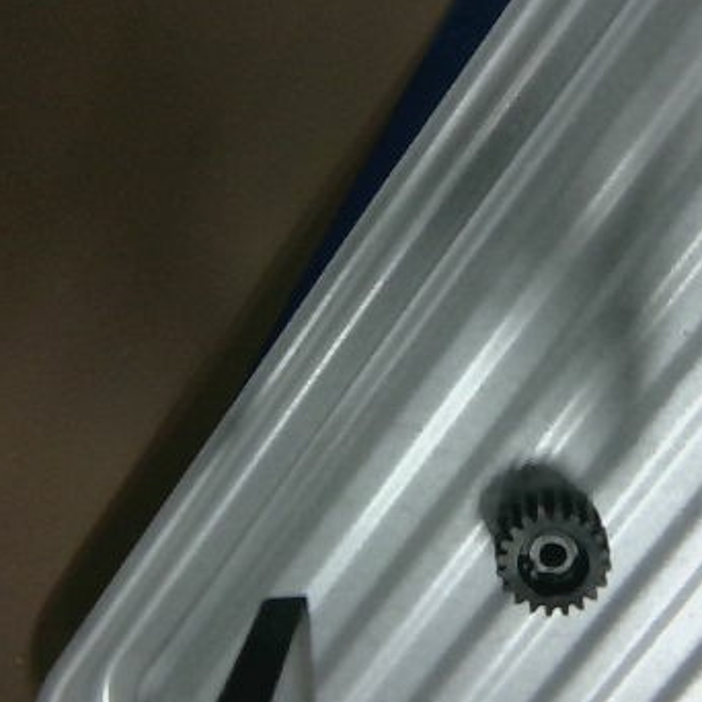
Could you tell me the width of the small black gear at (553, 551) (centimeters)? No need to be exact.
2 centimeters
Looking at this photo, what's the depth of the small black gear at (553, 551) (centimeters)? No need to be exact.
18 centimeters
